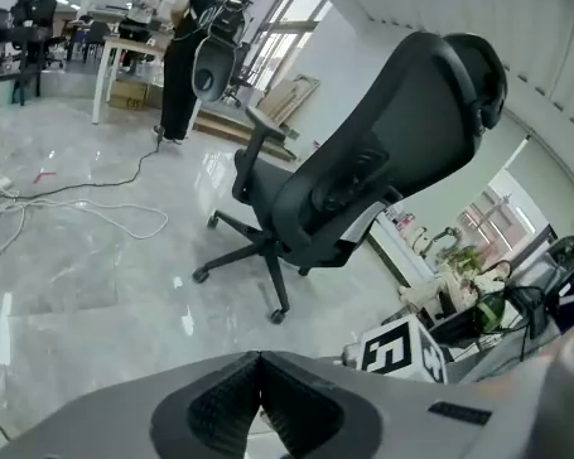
Operator: Which is at less depth: the black office chair at (358, 178) or the point at (278, 339)? Use a full sentence.
Robot: Of the black office chair at (358, 178) and the point at (278, 339), the one in front from the camera's view is the black office chair at (358, 178).
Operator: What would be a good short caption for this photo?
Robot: Tilted view of a cluttered workspace
Operator: I want the one farther from the camera, the point at (86, 322) or the point at (410, 230). Use a full sentence.
Robot: Comparing the point at (86, 322) with the point at (410, 230), the object at greater depth is the point at (410, 230).
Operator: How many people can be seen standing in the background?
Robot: There is one person standing there.
Operator: What depth would a depth sensor at the camera report for the point at (215, 117)? Use a full sentence.
Robot: From the viewpoint of this photo, the point at (215, 117) is 243.5 centimetres away.
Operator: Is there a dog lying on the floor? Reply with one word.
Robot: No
